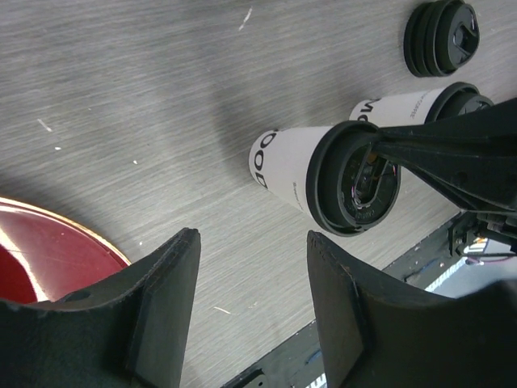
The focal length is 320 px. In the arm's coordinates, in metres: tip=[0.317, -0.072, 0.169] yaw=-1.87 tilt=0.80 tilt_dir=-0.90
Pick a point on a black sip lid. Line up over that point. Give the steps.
Black sip lid: at (442, 28)
Where the gripper would land: (164, 179)
Error right in the image: about 0.317 m
Error up in the image: about 0.154 m
Image right, in the arm's axes = (cos(yaw), sin(yaw)) = (cos(-1.87), sin(-1.87)) = (-0.295, -0.956)
Image up, in the arm's axes = (-sin(yaw), cos(yaw)) = (0.956, -0.295)
Move = error right * image right + error up * image up = 0.317 * (-0.295, -0.956) + 0.154 * (0.956, -0.295) = (0.054, -0.348) m
Target = tip + move = (0.317, -0.072) + (0.054, -0.348) = (0.371, -0.420) m
Distance to move = sqrt(0.054^2 + (-0.348)^2) = 0.352 m
Lined up before the move (within 0.02 m)? 0.352 >= 0.02, so no
